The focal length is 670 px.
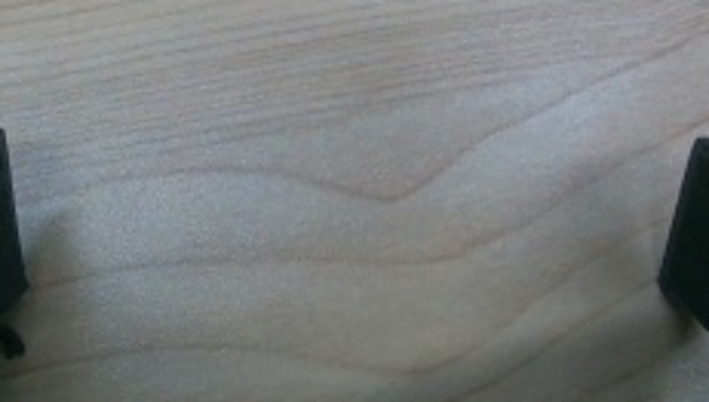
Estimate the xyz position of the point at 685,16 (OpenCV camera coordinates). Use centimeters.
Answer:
(6.8, -3.8, 14.2)

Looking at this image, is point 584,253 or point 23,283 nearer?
point 23,283

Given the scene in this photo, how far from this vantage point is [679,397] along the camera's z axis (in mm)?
121

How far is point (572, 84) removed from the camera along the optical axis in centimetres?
13.3

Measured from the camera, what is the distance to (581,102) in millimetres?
132

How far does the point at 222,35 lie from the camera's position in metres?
0.125

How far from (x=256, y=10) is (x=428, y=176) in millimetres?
46

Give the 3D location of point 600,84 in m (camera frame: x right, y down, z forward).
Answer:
(0.047, -0.023, 0.134)

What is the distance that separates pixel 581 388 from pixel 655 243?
0.030 meters

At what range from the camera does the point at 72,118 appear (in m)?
0.116

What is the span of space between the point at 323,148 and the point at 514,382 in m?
0.051

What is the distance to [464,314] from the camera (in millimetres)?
118

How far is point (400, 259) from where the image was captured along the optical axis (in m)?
0.119

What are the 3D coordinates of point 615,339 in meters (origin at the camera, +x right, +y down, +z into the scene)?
(0.044, 0.023, 0.122)

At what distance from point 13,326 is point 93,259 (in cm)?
1.6

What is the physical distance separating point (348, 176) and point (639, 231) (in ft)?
0.176

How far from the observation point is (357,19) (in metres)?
0.130

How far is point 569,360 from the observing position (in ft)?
0.391

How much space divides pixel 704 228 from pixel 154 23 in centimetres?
9.7

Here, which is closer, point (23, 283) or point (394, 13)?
point (23, 283)
